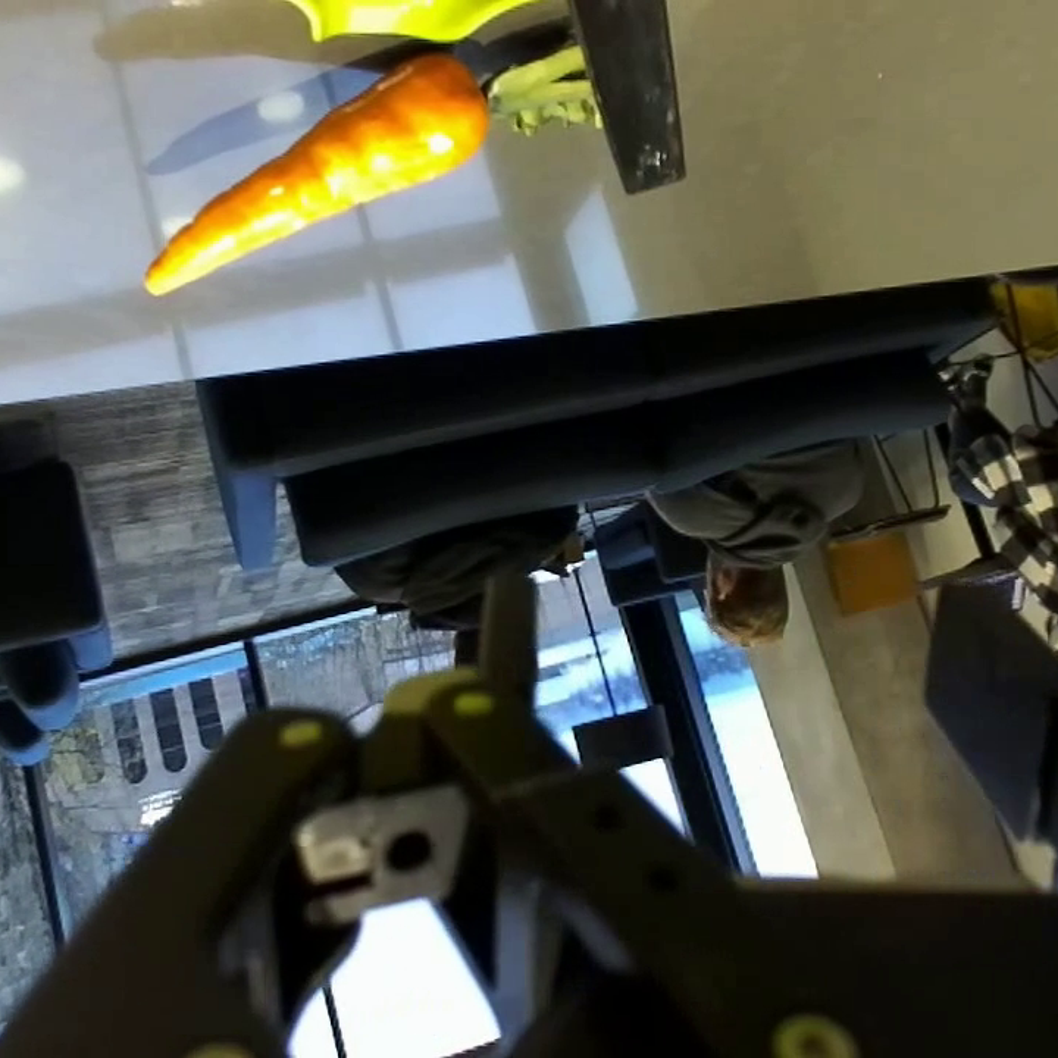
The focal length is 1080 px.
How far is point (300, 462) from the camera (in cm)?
191.8
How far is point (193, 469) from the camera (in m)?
3.706
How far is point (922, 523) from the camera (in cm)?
488.8
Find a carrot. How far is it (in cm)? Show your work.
Pixel: (401, 134)
Edges: (163, 249), (481, 89)
Size in pixels = sqrt((481 - 163)^2 + (249 - 89)^2) = 356 px
True size ≈ 12.7 cm
Distance from the camera = focal length * true size / size in pixels = 1080 * 12.7 / 356 = 38.5 cm
